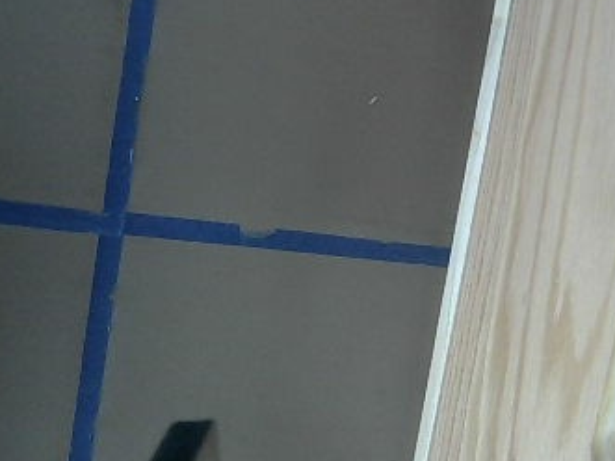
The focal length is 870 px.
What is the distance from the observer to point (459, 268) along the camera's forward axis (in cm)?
41.5

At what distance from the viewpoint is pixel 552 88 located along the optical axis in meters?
0.347

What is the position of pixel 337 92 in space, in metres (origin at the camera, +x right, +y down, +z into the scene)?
(0.014, -0.063, 0.395)

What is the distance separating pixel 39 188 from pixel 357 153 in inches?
5.38

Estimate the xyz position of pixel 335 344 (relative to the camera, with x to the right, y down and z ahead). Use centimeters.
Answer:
(1.4, 5.5, 41.8)

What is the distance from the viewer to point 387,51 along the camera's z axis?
0.397 m

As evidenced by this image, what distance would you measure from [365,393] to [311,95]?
0.483ft

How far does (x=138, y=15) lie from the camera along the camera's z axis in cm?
36.9

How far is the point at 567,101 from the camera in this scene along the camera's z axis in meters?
0.337

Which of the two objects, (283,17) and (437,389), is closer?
(283,17)

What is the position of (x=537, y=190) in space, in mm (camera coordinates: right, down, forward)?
(95, -17, 351)

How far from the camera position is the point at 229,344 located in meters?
0.406

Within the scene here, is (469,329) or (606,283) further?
(469,329)

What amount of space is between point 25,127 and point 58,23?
44mm

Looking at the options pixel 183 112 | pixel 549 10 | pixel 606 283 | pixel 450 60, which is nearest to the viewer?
pixel 606 283

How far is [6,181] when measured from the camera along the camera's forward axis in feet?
1.214

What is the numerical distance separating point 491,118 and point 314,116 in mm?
82

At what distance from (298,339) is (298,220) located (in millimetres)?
57

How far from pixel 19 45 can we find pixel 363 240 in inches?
6.60

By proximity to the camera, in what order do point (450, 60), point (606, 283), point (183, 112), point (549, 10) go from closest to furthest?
point (606, 283), point (549, 10), point (183, 112), point (450, 60)

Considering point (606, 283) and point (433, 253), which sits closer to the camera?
point (606, 283)

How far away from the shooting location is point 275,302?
1.336 feet

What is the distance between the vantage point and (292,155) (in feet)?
1.299
